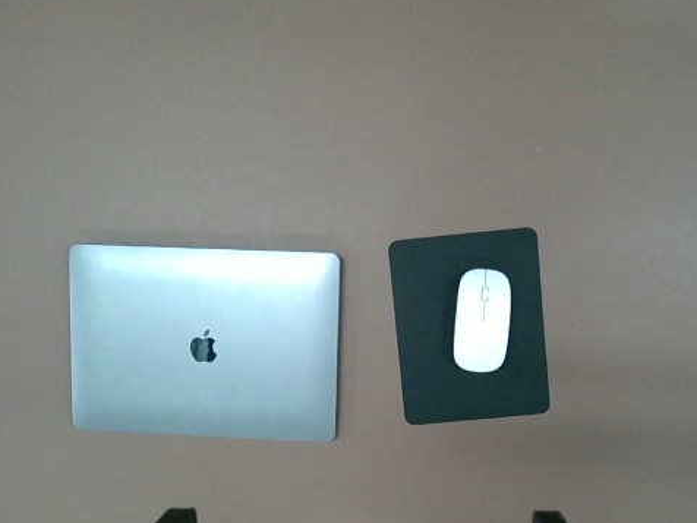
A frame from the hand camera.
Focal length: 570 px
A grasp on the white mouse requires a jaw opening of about 0.06 meters.
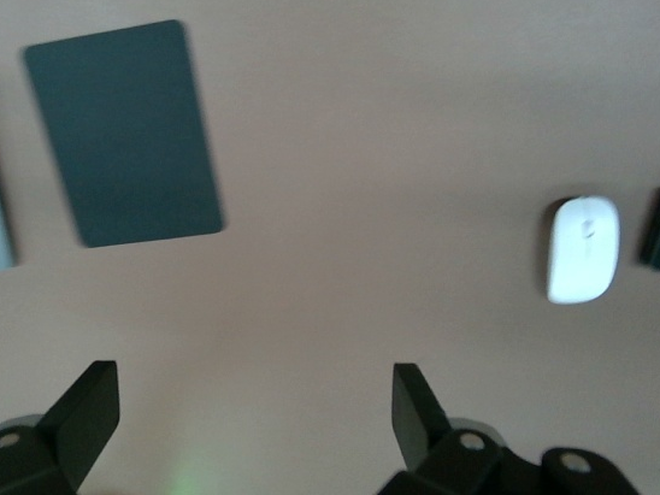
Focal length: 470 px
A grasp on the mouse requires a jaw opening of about 0.06 meters.
